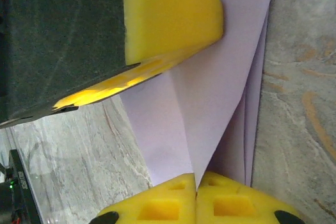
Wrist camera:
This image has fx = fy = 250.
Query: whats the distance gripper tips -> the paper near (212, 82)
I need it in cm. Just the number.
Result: 3.9
